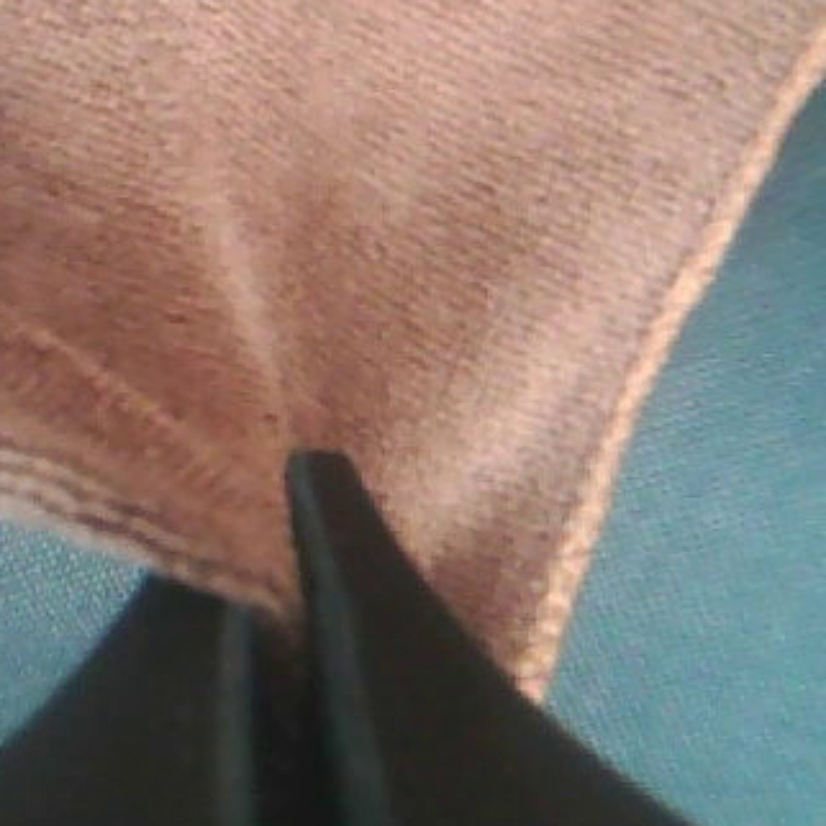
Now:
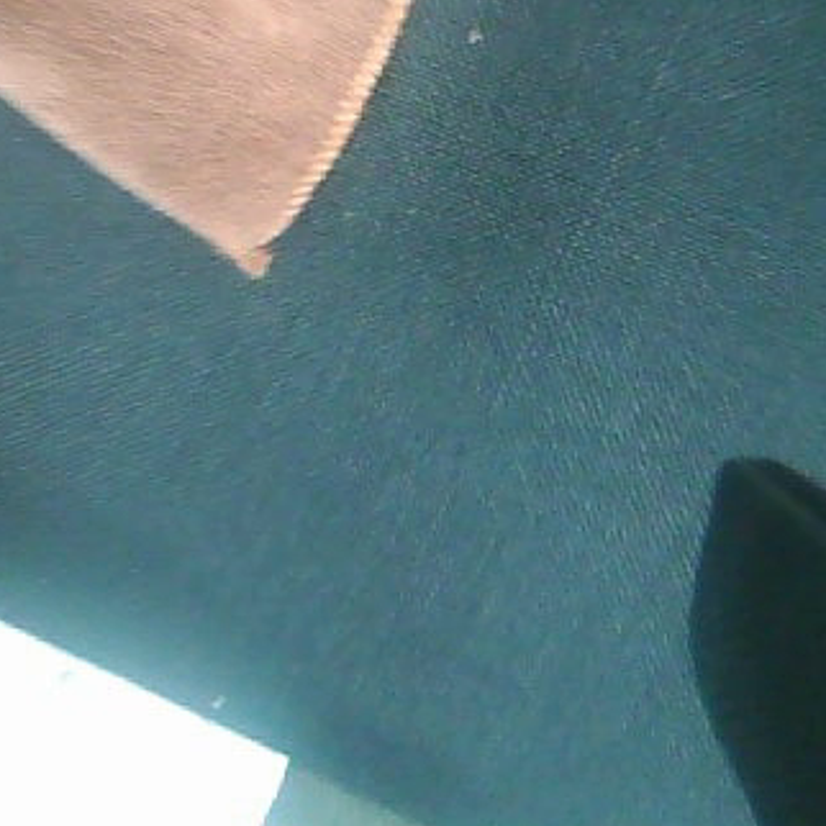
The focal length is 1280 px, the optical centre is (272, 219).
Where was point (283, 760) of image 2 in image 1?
out of view
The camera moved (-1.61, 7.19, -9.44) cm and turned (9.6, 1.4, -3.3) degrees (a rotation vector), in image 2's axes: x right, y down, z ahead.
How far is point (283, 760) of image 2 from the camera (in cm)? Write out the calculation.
Same point in image 1: out of view, so can't triangulate
Estimated depth ≈ 34.2 cm
